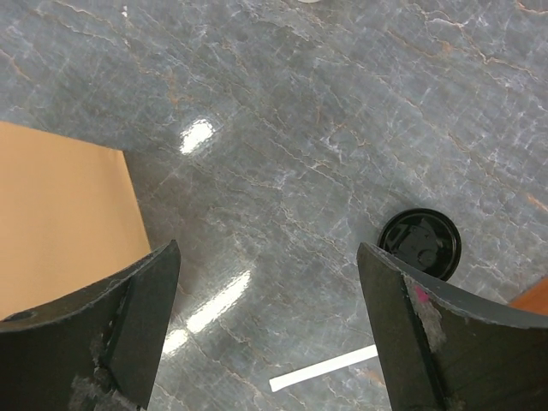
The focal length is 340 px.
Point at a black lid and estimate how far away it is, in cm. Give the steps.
Pixel: (421, 235)
Edge pixels: (389, 221), (460, 256)
Size in the image = √((460 − 389)² + (256 − 221)²) = 79 px
Actual size ≈ 8.5 cm
Distance from the camera = focal length × actual size ÷ size in the image = 340 × 8.5 ÷ 79 = 36.6 cm
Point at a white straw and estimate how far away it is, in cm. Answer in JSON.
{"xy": [362, 354], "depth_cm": 38.1}
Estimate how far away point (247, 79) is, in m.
0.37
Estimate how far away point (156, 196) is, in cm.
38.2
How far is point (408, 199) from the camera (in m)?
0.37
